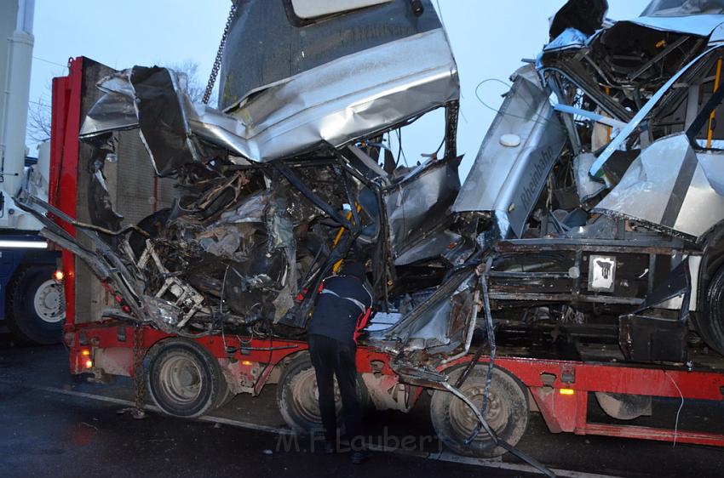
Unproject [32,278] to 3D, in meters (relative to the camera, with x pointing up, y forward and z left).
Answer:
(-0.57, 8.72, 4.72)

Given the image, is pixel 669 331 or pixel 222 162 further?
pixel 222 162

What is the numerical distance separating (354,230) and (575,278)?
174 centimetres

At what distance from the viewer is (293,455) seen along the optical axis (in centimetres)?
482

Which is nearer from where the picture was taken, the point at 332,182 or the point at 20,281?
the point at 332,182

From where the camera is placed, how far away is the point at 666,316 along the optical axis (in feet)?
15.3

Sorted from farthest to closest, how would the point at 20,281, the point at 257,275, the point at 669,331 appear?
the point at 20,281 → the point at 257,275 → the point at 669,331

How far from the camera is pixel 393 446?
198 inches

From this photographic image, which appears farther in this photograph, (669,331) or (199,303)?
(199,303)

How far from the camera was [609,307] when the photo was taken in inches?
193

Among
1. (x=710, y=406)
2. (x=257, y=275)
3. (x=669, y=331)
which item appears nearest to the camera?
(x=669, y=331)

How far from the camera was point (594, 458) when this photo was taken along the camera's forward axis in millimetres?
4836

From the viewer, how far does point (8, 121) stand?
7.53 meters

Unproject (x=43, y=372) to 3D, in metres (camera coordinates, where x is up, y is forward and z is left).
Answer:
(-1.63, 7.41, 3.89)

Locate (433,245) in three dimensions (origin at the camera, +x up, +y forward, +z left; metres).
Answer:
(-0.06, 5.45, -0.64)

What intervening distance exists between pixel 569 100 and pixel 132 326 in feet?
15.4

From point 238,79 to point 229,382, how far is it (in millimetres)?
2756

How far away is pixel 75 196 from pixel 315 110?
2550 mm

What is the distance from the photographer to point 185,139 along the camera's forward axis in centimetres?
469

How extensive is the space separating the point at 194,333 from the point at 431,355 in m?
2.24

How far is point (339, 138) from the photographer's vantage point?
4.74m

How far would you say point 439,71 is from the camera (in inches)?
188

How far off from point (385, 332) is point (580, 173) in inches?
88.1
